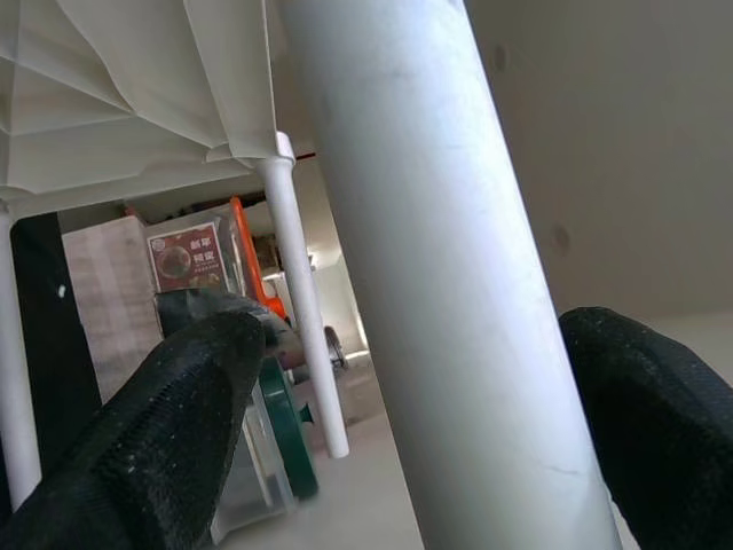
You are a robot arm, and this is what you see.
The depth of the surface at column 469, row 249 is 2.4 in.
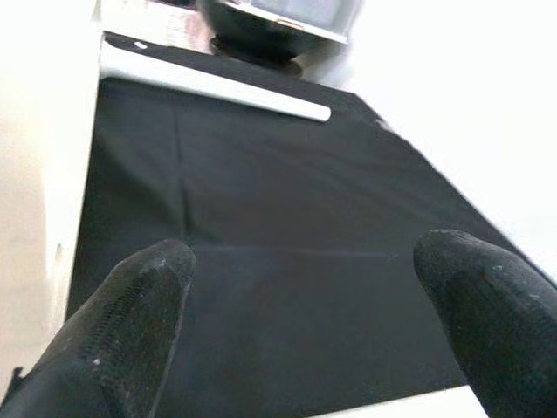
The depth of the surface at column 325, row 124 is 26.3 in.
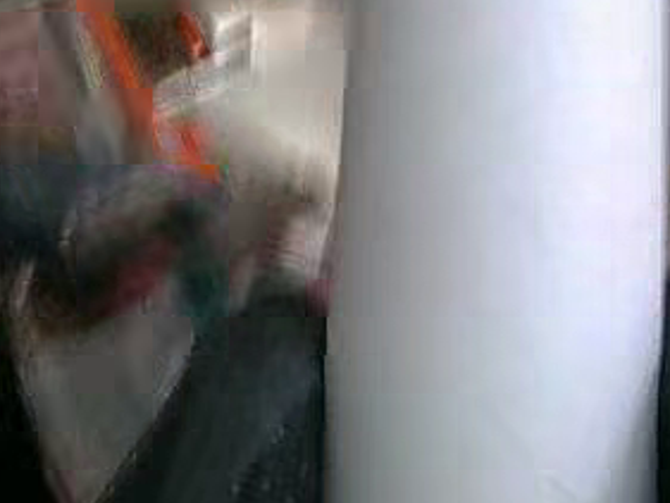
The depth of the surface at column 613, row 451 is 2.9 in.
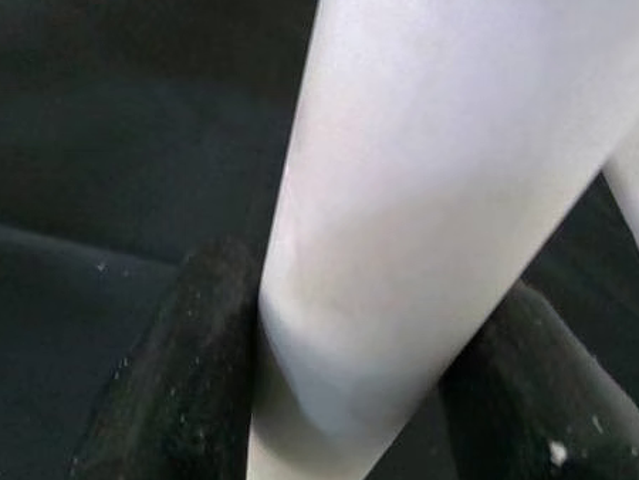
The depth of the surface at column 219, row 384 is 2.5 in.
